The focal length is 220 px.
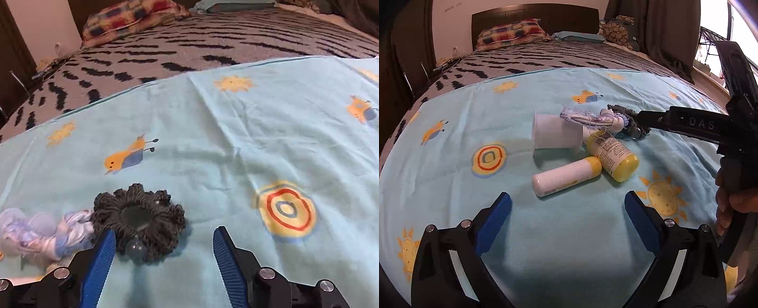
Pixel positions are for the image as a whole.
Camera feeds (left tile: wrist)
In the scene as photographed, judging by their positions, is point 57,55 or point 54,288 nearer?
point 54,288

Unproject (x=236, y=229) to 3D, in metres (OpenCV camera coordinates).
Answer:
(0.031, 0.049, 0.132)

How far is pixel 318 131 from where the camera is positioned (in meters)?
0.18

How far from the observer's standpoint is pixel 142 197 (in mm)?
149

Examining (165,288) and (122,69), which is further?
(122,69)

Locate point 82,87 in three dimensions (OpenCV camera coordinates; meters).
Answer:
(-0.287, -0.192, 0.522)

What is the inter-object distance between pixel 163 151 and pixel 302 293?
0.17 metres

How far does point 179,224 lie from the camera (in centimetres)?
13.1

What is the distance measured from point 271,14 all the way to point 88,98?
1004 mm

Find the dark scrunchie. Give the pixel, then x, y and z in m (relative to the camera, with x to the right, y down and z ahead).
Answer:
(140, 219), at (-0.032, 0.043, 0.135)

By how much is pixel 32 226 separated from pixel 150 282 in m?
0.10

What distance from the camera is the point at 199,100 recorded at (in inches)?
10.62

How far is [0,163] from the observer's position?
30.9 centimetres

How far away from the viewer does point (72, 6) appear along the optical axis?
1188 mm

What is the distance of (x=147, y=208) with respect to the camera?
0.14m

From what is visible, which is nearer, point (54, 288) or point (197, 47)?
point (54, 288)

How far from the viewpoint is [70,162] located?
9.51 inches

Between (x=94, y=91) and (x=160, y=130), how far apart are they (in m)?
0.30
